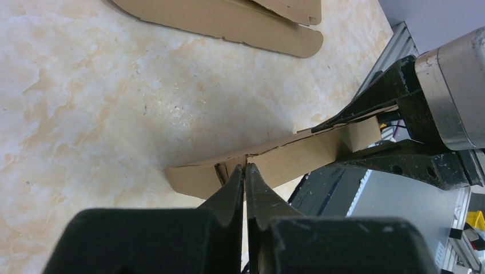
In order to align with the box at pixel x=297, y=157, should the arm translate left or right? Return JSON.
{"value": "right"}

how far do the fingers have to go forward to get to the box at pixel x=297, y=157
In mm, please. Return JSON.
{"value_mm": 35}

